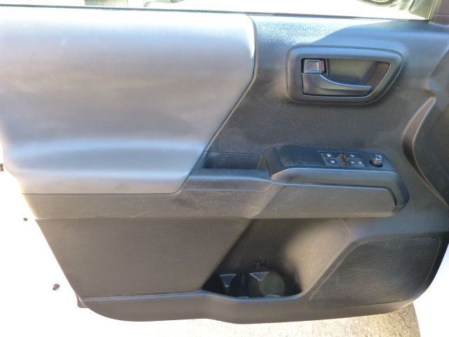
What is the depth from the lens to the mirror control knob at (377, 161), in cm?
57.8
